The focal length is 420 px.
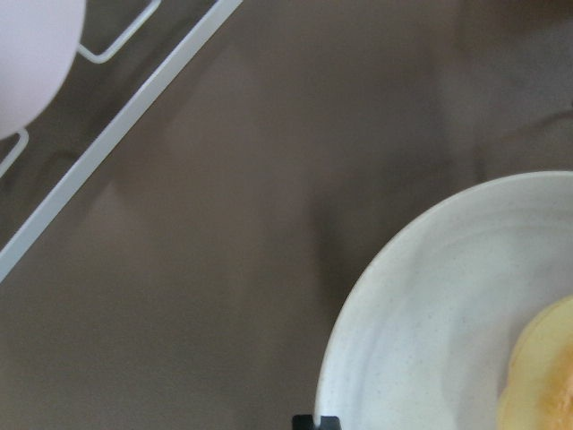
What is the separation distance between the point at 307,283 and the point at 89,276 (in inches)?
3.79

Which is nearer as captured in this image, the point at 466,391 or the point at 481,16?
the point at 466,391

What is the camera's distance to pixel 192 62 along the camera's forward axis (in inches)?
7.64

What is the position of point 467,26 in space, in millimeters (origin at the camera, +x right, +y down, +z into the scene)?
(84, -88, 192)

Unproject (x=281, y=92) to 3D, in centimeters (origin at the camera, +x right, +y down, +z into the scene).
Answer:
(-0.2, -5.7, 19.1)

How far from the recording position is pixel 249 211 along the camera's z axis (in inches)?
7.29

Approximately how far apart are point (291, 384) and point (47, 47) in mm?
148

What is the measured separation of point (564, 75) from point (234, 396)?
0.204m

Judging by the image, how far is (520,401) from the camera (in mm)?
162

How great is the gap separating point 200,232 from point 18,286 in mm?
84

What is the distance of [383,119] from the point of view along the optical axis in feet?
0.617

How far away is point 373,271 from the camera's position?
16.9 cm

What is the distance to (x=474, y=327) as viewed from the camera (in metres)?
0.176

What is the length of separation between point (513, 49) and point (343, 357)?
158 mm

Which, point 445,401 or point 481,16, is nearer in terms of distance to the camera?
point 445,401

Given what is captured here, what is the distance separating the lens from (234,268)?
0.182 m

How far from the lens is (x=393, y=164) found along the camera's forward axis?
0.186 meters

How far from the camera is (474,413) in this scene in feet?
0.559

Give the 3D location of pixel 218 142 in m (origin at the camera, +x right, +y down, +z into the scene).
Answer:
(-0.031, -0.034, 0.189)
